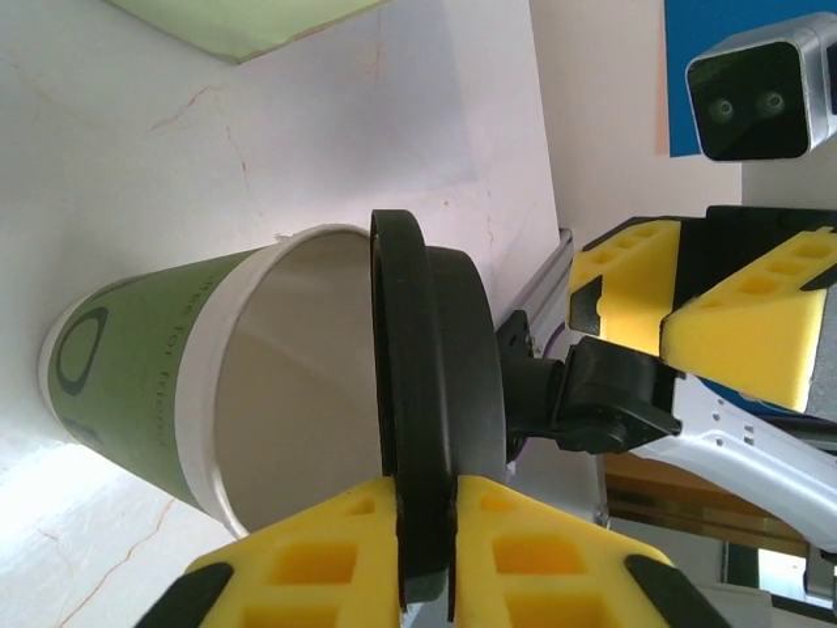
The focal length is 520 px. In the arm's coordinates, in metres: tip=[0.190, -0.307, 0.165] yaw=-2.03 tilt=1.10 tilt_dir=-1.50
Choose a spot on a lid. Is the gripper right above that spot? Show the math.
Lid: at (438, 391)
Going straight down, the gripper lands at: (80, 432)
Error right in the picture ~ -0.009 m, after correcting for the viewing angle (in raw pixels, the point is right of the landing spot)
Error up in the picture ~ 0.022 m
Picture right, in the arm's axes = (cos(yaw), sin(yaw)) = (cos(-2.03), sin(-2.03)) = (-0.443, -0.896)
Picture up, in the arm's axes = (-sin(yaw), cos(yaw)) = (0.896, -0.443)
Move = error right * picture right + error up * picture up = -0.009 * (-0.443, -0.896) + 0.022 * (0.896, -0.443) = (0.024, -0.002) m
New position = tip + move = (0.190, -0.307) + (0.024, -0.002) = (0.214, -0.309) m
Distance to move = sqrt(0.024**2 + (-0.002)**2) = 0.024 m
Lined up (within 0.02 m)? 0.024 >= 0.02, so no
